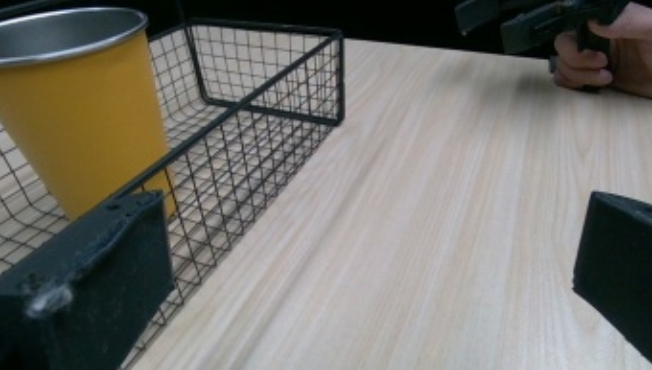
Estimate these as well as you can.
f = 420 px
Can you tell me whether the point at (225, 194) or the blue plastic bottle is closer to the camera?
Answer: no blue plastic bottle in view
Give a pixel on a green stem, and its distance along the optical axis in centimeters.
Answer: not visible
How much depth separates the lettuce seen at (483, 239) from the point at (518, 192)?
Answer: lettuce not found
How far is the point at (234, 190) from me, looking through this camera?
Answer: about 27.4 cm
